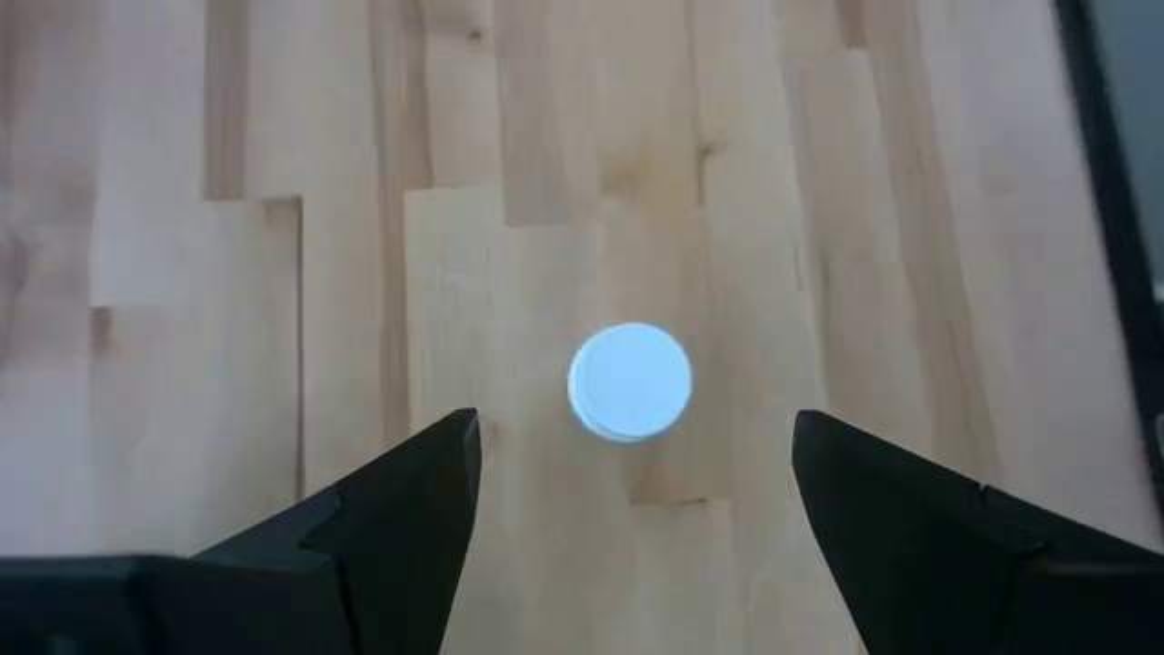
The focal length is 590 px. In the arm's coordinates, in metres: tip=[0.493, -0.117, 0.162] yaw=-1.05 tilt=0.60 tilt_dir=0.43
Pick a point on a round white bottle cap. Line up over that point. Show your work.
Round white bottle cap: at (628, 382)
Where the gripper would land: (591, 461)
Offset right in the image: about 0.006 m
Offset up in the image: about 0.021 m
Image right, in the arm's axes = (cos(yaw), sin(yaw)) = (cos(-1.05), sin(-1.05)) = (0.498, -0.867)
Image up, in the arm's axes = (-sin(yaw), cos(yaw)) = (0.867, 0.498)
Move = offset right * image right + offset up * image up = 0.006 * (0.498, -0.867) + 0.021 * (0.867, 0.498) = (0.021, 0.005) m
New position = tip + move = (0.493, -0.117) + (0.021, 0.005) = (0.514, -0.112) m
Length of the move = sqrt(0.021^2 + 0.005^2) = 0.022 m
Already lined up (within 0.02 m)? 0.022 >= 0.02, so no
